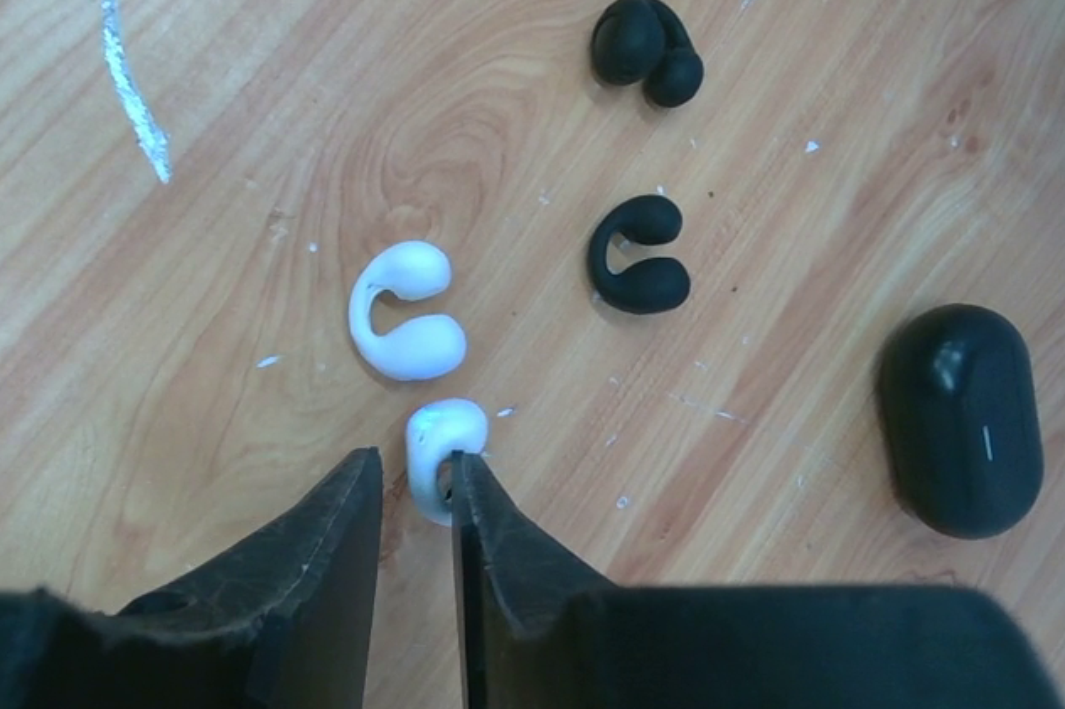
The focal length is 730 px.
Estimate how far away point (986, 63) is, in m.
0.201
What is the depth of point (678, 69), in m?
0.159
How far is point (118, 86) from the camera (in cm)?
13.2
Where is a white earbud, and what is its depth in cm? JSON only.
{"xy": [418, 349], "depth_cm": 14.7}
